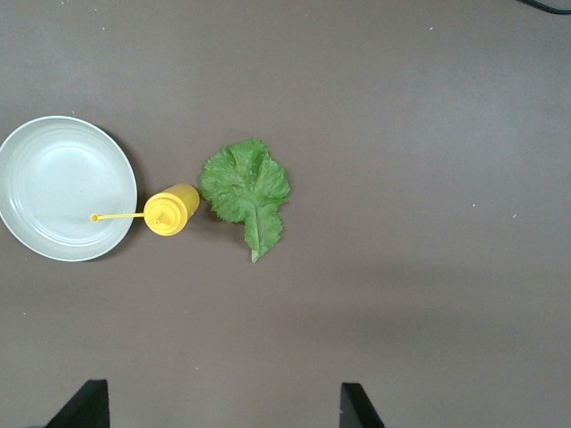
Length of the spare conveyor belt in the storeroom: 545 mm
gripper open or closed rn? open
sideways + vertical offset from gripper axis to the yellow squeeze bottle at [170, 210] Left by 3.0 in; up by 2.7 in
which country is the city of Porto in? Porto is in Portugal.
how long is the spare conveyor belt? 545 mm
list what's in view white plate, yellow bottle, green leaf, black cable, gripper fingers
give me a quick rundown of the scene The camera looks down on a plain grey-brown surface, with a few items grouped toward the left. There's a white plate, a small yellow bottle whose nozzle reaches over the plate's rim, and a green leaf beside the bottle. Two dark gripper fingers show at the bottom edge and a bit of black cable at the top right.
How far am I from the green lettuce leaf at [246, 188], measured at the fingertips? 16.3 in
